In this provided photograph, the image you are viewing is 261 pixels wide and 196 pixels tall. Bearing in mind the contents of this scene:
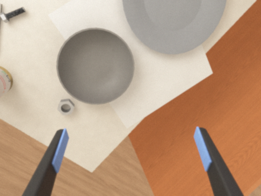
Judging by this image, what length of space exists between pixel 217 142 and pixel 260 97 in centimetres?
21.6

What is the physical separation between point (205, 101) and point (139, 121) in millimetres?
477

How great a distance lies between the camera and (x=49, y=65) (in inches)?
16.13

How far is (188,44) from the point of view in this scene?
447 mm

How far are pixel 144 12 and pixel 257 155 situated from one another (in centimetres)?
51.4

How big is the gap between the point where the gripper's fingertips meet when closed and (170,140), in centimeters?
79.0

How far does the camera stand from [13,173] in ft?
3.931

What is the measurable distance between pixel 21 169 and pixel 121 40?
1.190 metres

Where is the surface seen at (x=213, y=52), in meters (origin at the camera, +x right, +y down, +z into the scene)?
(0.462, -0.254, 1.062)

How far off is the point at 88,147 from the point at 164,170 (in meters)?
0.414

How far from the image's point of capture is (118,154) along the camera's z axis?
1.330m

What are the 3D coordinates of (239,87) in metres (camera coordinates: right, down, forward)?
(0.438, -0.042, 0.773)

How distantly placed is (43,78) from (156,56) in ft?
0.856

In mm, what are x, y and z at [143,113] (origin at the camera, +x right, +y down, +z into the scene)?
(35, 39, 498)

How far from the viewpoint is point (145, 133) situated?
1048mm

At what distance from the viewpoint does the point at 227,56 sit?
3.123 ft

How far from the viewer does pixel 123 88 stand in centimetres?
42.7

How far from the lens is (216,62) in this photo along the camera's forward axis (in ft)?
3.224

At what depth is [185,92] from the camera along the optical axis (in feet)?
3.328
